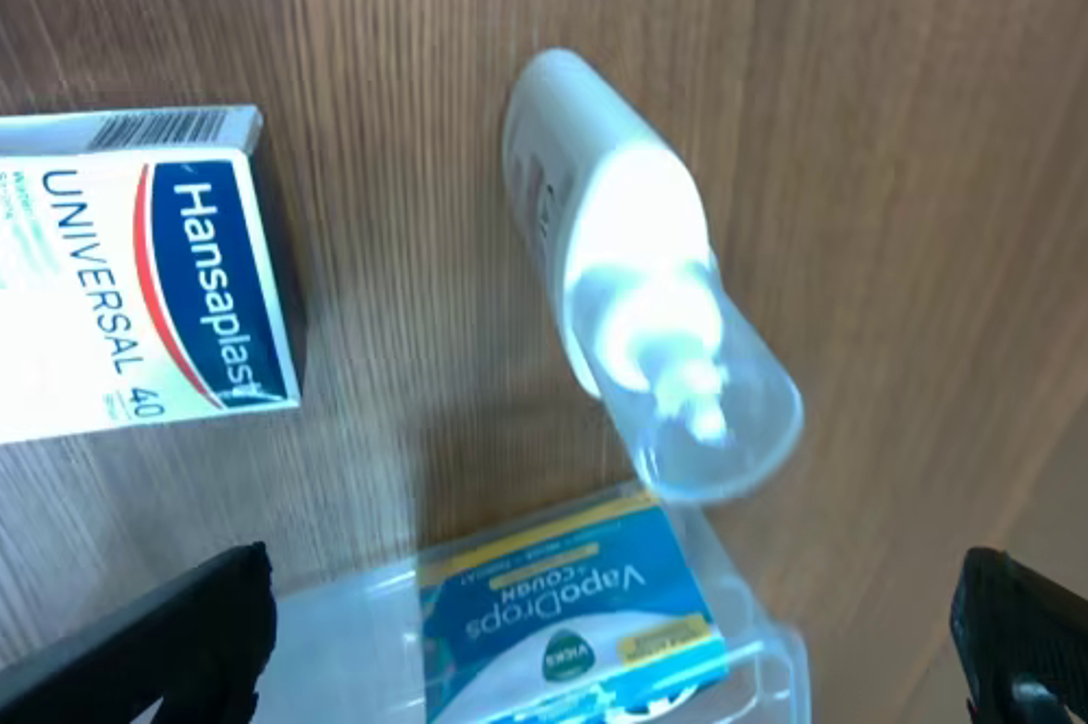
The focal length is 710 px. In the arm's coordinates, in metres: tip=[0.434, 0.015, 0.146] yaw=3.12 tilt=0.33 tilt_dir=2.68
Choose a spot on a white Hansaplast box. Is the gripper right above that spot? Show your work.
White Hansaplast box: at (101, 309)
Where the gripper would land: (462, 166)
Offset right in the picture: about -0.096 m
Offset up in the picture: about -0.013 m
Picture right, in the arm's axes = (cos(yaw), sin(yaw)) = (cos(3.12), sin(3.12)) = (-1.000, 0.022)
Picture up, in the arm's axes = (-sin(yaw), cos(yaw)) = (-0.022, -1.000)
Move = offset right * picture right + offset up * picture up = -0.096 * (-1.000, 0.022) + (-0.013) * (-0.022, -1.000) = (0.096, 0.011) m
Goal = tip + move = (0.434, 0.015) + (0.096, 0.011) = (0.530, 0.026) m
Distance to move = sqrt(0.096^2 + 0.011^2) = 0.097 m
Lined up (within 0.02 m)? 0.097 >= 0.02, so no
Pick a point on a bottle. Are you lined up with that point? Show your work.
Bottle: at (671, 357)
Where the gripper would land: (462, 166)
Offset right in the picture: about 0.022 m
Offset up in the picture: about 0.010 m (as if seen from straight overhead; perspective puts the point's pixel below the landing spot)
Picture right, in the arm's axes = (cos(yaw), sin(yaw)) = (cos(3.12), sin(3.12)) = (-1.000, 0.022)
Picture up, in the arm's axes = (-sin(yaw), cos(yaw)) = (-0.022, -1.000)
Move = offset right * picture right + offset up * picture up = 0.022 * (-1.000, 0.022) + 0.010 * (-0.022, -1.000) = (-0.022, -0.010) m
Goal = tip + move = (0.434, 0.015) + (-0.022, -0.010) = (0.412, 0.005) m
Distance to move = sqrt((-0.022)^2 + (-0.010)^2) = 0.024 m
Lined up (within 0.02 m)? 0.024 >= 0.02, so no
